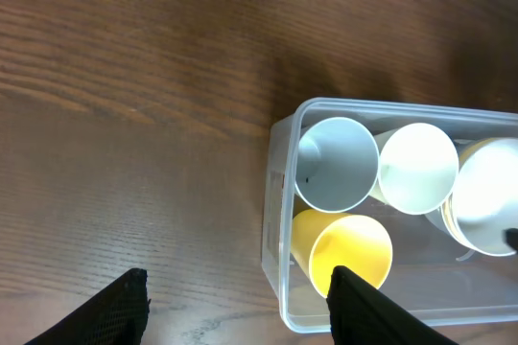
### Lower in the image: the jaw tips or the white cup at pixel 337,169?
the jaw tips

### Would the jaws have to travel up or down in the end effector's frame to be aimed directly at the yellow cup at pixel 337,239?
down

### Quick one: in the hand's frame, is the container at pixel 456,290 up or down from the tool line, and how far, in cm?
down: 23.7

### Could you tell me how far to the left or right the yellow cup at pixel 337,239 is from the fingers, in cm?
right: 10.6

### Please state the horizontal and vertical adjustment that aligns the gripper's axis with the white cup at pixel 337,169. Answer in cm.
right: 10.2 and down: 5.8

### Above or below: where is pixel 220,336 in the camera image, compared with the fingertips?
below

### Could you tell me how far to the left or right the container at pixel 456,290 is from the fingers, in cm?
right: 28.6

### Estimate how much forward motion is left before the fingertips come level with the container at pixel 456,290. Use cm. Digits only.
21.7

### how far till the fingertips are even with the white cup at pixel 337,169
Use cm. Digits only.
20.2

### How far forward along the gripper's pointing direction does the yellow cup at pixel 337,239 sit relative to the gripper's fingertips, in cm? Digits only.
18.1

